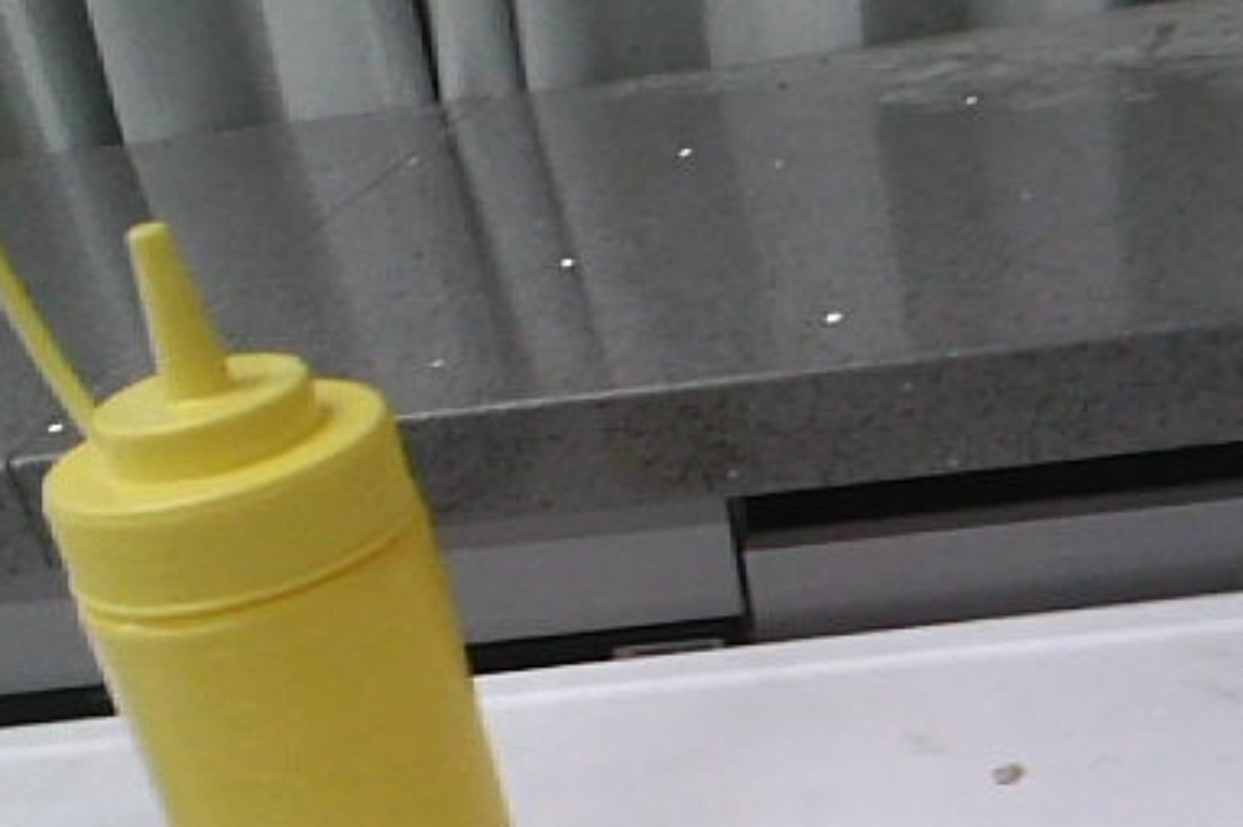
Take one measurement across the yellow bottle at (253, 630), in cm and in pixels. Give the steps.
Real size ≈ 6.0 cm
Edges: (113, 687), (435, 558)
Apparent size = √((435 - 113)² + (687 - 558)²) = 347 px
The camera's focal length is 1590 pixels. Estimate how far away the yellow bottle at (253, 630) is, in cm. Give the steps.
Depth = focal length × real size / apparent size = 1590 × 6.0 / 347 = 27.5 cm
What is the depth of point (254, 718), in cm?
27.6
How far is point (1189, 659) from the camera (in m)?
0.49
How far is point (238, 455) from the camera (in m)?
0.27
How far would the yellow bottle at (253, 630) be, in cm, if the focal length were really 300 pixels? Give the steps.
Depth = focal length × real size / apparent size = 300 × 6.0 / 347 = 5.2 cm
